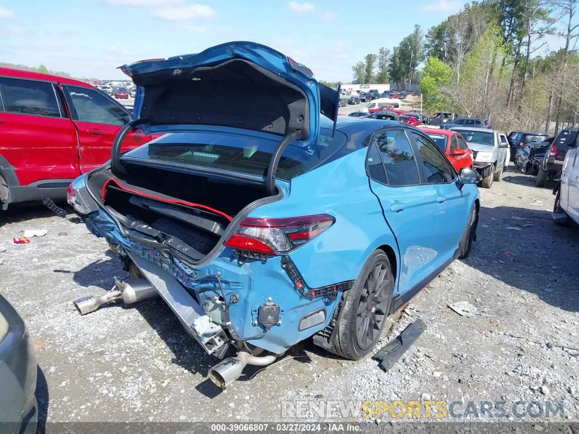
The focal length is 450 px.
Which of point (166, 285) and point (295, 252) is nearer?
point (295, 252)

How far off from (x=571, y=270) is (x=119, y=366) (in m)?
5.33

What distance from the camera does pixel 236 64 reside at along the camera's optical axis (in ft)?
8.75

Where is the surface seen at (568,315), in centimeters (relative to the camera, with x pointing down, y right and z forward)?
(95, 268, 428)

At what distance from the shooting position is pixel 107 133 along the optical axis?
704 cm

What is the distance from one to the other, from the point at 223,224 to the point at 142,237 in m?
0.65

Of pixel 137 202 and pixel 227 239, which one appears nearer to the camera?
pixel 227 239

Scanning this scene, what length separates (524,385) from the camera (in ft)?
10.4

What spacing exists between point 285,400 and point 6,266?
381 cm

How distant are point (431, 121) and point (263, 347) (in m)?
35.3

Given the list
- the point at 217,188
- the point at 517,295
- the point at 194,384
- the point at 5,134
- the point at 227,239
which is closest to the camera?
the point at 227,239

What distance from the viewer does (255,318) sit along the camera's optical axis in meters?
2.50

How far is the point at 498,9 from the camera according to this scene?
53.7 meters

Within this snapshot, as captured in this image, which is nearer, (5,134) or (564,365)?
(564,365)

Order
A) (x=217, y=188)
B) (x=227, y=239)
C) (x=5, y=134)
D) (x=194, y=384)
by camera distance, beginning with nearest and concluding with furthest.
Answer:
(x=227, y=239) → (x=194, y=384) → (x=217, y=188) → (x=5, y=134)

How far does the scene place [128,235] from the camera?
314cm

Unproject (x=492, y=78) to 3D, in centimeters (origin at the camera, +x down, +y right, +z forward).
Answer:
(-1332, 1955, 4288)

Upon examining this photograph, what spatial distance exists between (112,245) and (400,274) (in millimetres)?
2332

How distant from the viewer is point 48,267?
497 centimetres

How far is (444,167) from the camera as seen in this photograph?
4621 millimetres

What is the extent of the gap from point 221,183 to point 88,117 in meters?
4.37

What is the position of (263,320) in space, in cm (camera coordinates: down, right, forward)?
(57, -14, 248)

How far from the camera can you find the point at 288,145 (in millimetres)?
2990
